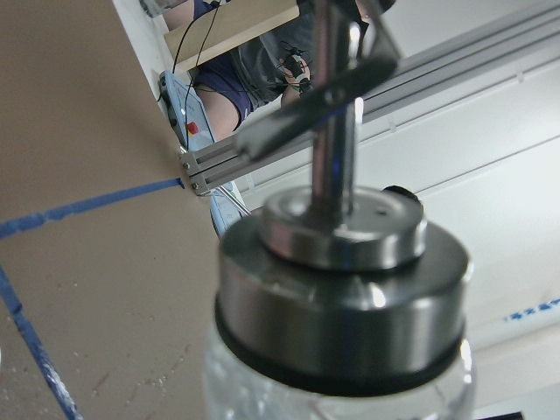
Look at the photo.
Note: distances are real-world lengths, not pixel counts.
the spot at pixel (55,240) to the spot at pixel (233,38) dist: 105.7 cm
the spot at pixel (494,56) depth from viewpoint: 53.6 cm
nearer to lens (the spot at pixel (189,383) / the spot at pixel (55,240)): The spot at pixel (55,240)
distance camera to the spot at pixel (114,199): 40.3 cm
